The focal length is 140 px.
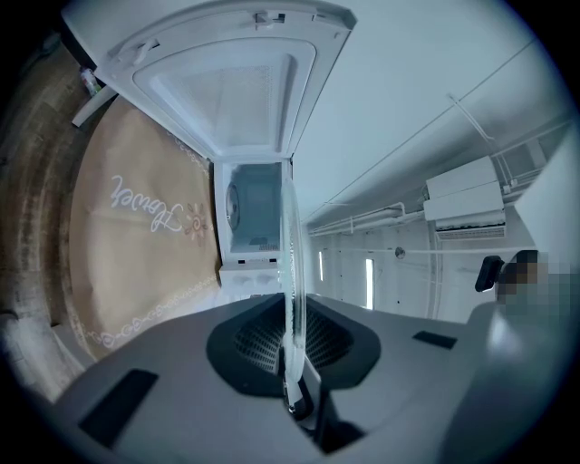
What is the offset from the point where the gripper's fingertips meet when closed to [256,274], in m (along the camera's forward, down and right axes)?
(0.294, 0.082, -0.114)

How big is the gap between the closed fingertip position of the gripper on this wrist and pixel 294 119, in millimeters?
247

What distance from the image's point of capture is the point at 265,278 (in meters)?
0.411

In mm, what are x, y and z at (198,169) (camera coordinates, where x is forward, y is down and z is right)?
(298, -159, -239)

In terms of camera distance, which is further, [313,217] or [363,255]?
[313,217]

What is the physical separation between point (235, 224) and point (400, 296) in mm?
3564

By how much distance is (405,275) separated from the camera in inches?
91.89

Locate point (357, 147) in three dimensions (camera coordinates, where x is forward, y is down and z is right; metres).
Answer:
(1.081, -0.770, 0.612)

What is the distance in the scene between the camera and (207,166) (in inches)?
13.75

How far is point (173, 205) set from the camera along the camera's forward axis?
211 mm

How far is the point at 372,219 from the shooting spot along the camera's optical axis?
2.473 metres

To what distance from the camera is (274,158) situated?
36.3cm

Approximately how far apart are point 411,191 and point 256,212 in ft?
8.836

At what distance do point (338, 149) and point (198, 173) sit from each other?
123.2 cm

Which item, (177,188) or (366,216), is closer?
(177,188)

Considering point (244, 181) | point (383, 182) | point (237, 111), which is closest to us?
point (237, 111)

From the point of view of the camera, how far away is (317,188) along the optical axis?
2073mm

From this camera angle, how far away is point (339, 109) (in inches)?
26.47

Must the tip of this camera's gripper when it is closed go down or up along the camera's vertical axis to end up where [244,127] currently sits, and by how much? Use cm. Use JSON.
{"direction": "up", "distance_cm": 24.9}

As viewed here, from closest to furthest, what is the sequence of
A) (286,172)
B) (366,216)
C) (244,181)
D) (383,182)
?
(286,172) < (244,181) < (383,182) < (366,216)

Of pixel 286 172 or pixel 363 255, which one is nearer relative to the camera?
pixel 286 172

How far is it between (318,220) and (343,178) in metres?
3.318

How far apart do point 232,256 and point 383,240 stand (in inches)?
146.53

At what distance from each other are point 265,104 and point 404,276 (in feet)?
11.509

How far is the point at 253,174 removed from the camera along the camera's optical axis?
587mm

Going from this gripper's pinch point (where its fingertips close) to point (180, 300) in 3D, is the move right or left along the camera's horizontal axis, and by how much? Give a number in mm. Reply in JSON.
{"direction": "left", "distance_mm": 224}

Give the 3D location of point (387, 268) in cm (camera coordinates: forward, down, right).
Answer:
(284.2, 92.5, 231.5)
